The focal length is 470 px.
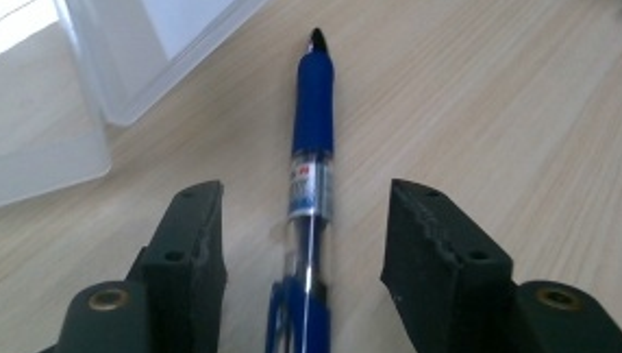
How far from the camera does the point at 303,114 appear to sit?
14.2 centimetres

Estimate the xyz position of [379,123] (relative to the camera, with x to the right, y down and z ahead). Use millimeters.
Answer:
(21, -17, 155)

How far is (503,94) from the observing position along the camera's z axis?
173mm

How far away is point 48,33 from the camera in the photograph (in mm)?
149

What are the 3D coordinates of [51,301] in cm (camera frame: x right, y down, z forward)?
(-6.1, 3.0, 10.5)

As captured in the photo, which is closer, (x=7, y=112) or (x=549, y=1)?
(x=7, y=112)

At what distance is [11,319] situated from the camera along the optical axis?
0.101 metres

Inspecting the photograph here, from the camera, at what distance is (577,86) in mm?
183

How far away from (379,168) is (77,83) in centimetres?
9.7

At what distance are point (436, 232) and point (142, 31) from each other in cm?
8.9

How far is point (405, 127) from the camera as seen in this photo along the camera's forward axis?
156 millimetres

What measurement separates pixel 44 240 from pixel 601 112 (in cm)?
18.4

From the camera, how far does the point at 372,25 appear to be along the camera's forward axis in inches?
7.15

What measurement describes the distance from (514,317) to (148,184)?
0.095m

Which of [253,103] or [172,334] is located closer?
[172,334]

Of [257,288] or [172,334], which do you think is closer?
[172,334]

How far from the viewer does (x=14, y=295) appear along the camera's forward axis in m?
0.104

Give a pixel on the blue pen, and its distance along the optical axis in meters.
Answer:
(312, 147), 0.134 meters
